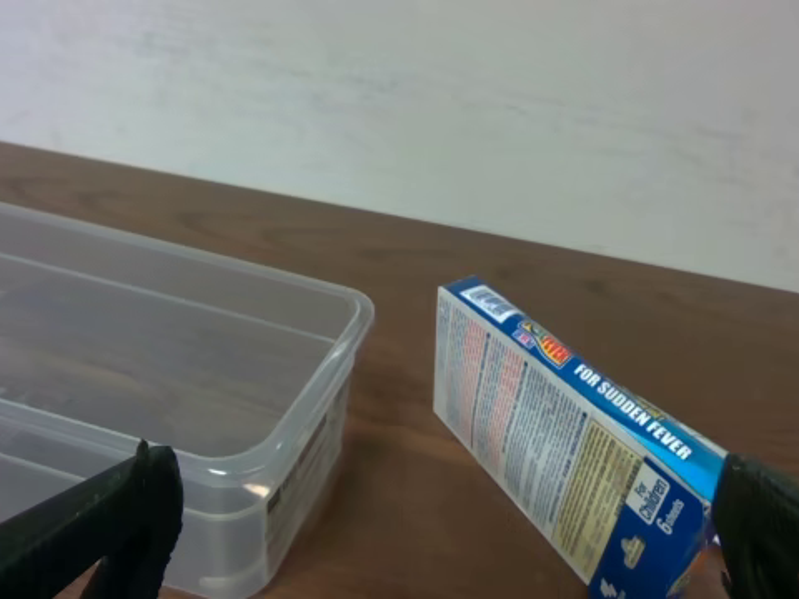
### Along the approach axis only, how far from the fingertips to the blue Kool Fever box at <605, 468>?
10.9 cm

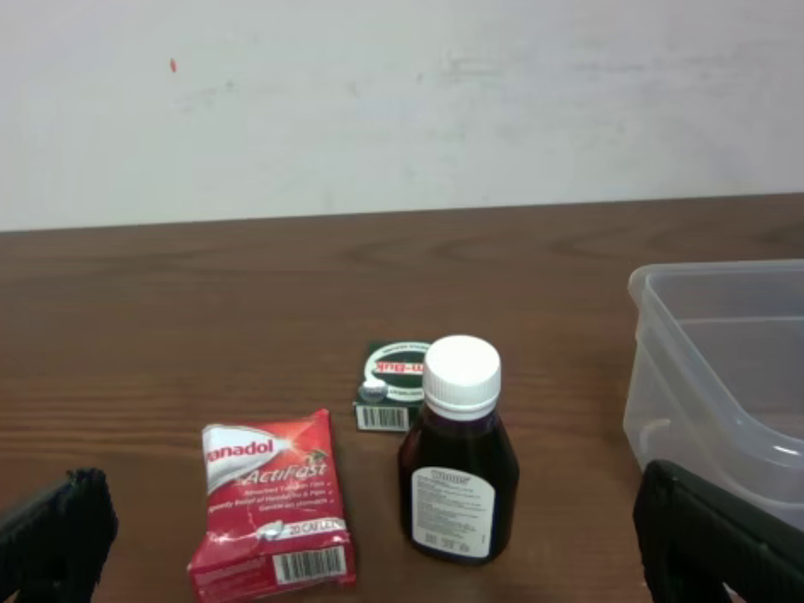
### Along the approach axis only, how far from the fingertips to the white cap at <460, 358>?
11.1 cm

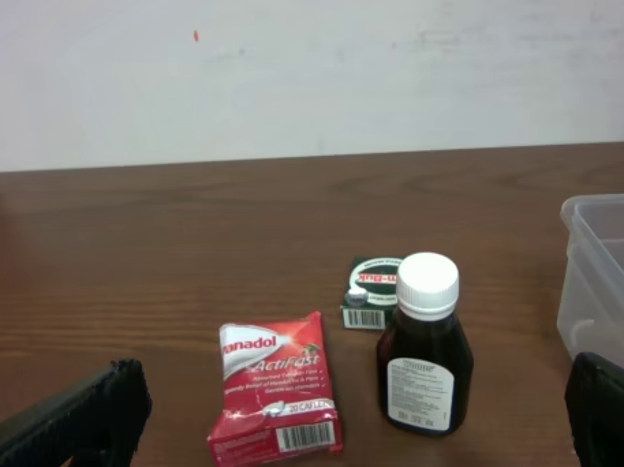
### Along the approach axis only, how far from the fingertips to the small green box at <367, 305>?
19.3 cm

